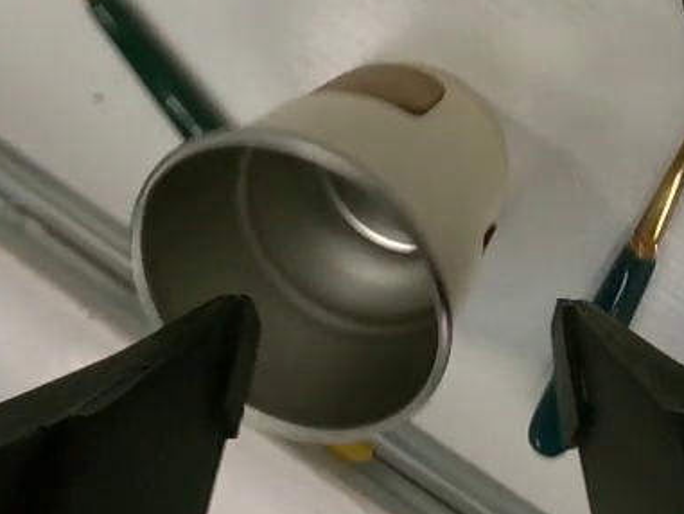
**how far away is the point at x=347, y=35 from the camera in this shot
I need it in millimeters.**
209 mm.

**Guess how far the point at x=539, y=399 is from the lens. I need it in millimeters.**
244 mm.

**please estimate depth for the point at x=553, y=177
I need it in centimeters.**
20.2 cm.

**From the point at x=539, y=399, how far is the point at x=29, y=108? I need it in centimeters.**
21.9 cm.

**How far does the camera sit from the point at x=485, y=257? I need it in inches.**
8.9 in.

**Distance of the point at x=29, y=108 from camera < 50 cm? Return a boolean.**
True

